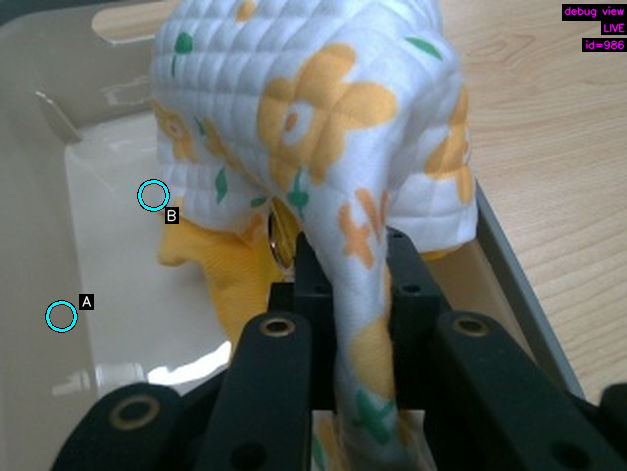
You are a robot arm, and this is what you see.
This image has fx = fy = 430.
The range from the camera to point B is 10 inches.
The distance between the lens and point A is 8 inches.
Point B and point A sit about 3 inches from each other.
